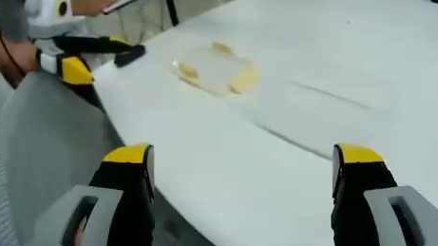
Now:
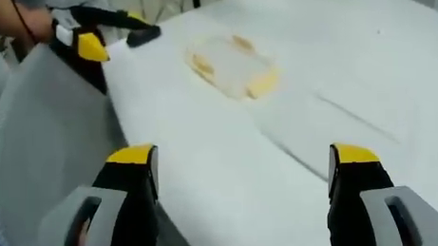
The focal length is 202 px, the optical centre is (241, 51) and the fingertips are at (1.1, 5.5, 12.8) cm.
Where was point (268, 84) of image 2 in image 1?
[250, 80]
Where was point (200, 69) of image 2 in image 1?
[186, 76]
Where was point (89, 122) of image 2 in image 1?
[89, 134]
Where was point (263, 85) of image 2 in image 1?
[245, 81]
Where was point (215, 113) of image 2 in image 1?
[204, 110]
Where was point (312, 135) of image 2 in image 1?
[296, 116]
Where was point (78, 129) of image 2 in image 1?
[80, 141]
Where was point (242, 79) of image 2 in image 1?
[225, 78]
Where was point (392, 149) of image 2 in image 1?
[376, 121]
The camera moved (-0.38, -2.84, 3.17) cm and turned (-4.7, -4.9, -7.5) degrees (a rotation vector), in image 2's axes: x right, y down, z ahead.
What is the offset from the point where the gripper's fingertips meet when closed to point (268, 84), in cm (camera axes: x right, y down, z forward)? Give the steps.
Same point in image 1: (250, 80)
Lens distortion: small
With the camera's turn undone = (250, 80) rotated by (4.7, 4.9, 7.5) degrees = (264, 65)
Shift in y = 65 - 84 = -19 px
Pixels from centre = 65 - 51 = 14 px
Depth = (focal length × move down - pixels from centre × move ahead) / shift = (202 × (-2.84) - 14 × 3.17) / (-19) = (-573.68 - 44.38) / (-19) = -618.06 / (-19) = 32.5 cm
Right of the camera = (x - centre x) × depth / focal length = (268 - 241) × 32.5 / 202 = 4.3 cm
Down from the camera = (y - centre y) × depth / focal length = (84 - 51) × 32.5 / 202 = 5.3 cm
Offset = (right, down, depth) - fingertips = (4.3, 5.3, 32.5) - (1.1, 5.5, 12.8) = (3.2, -0.2, 19.7) cm
Would the fingertips close on that exact spot? no
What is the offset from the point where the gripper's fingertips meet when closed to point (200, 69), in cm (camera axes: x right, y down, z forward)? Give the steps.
Same point in image 1: (186, 76)
Lens distortion: small
With the camera's turn undone = (186, 76) rotated by (4.7, 4.9, 7.5) degrees = (203, 53)
Shift in y = 53 - 69 = -16 px
Pixels from centre = 53 - 51 = 2 px
Depth = (focal length × move down - pixels from centre × move ahead) / shift = (202 × (-2.84) - 2 × 3.17) / (-16) = (-573.68 - 6.34) / (-16) = -580.02 / (-16) = 36.3 cm
Right of the camera ≈ -7.5 cm
Down from the camera ≈ 3.4 cm
Offset = (right, down, depth) - fingertips = (-7.5, 3.4, 36.3) - (1.1, 5.5, 12.8) = (-8.6, -2.1, 23.5) cm
Would the fingertips close on that exact spot? no
